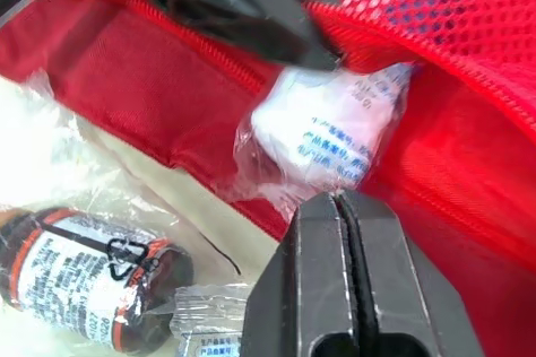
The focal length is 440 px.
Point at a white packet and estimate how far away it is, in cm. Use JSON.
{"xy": [320, 133], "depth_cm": 11.0}
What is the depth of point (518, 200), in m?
0.109
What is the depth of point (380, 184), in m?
0.121
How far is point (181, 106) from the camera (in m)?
0.141
